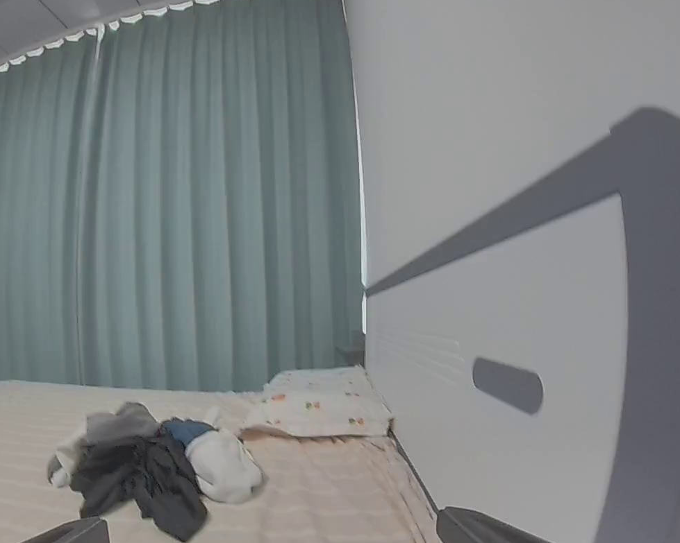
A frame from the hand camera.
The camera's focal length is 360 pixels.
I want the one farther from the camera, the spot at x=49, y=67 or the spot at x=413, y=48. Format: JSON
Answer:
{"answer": "spot at x=49, y=67"}
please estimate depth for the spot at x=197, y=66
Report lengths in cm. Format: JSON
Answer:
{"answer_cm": 204}
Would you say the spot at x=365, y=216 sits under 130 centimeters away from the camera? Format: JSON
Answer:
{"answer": false}
